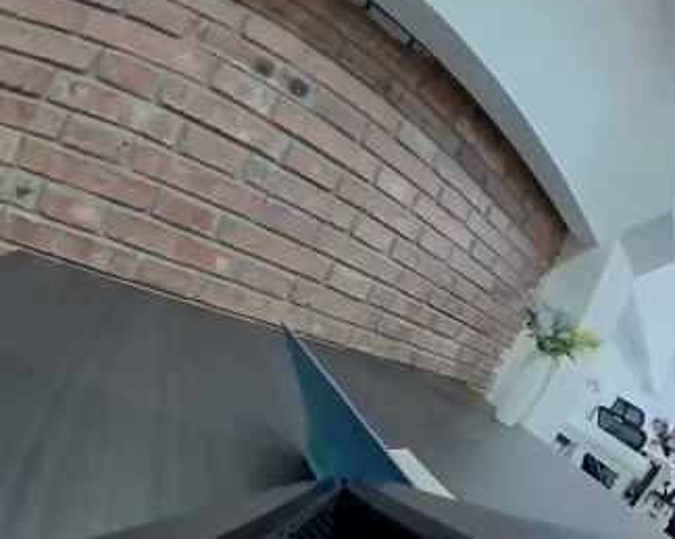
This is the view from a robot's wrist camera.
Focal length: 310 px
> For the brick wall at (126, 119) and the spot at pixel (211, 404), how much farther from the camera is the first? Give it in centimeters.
16.4
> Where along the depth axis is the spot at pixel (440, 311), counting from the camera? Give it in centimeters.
84.5
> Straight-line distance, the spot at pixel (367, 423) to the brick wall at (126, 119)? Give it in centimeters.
59.8
